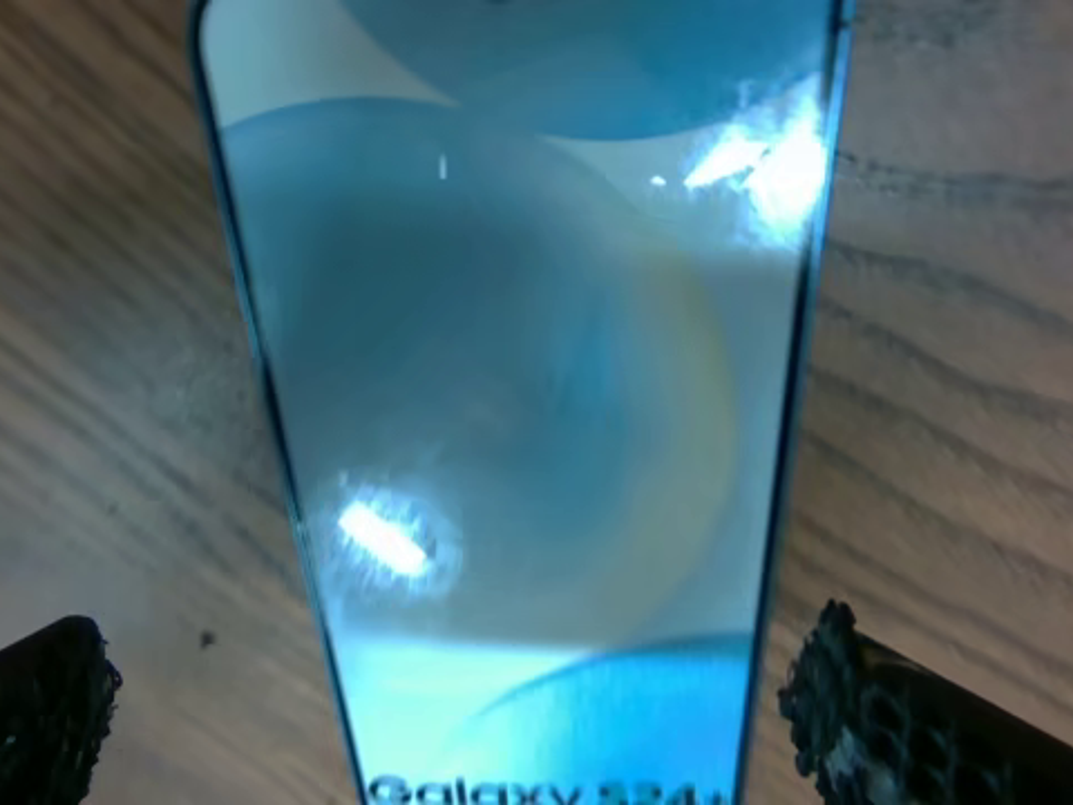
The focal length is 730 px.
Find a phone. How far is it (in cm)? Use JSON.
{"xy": [524, 171], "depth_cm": 9.2}
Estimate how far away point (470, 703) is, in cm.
13.2
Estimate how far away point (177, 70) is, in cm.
9.7
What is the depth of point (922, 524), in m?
0.119
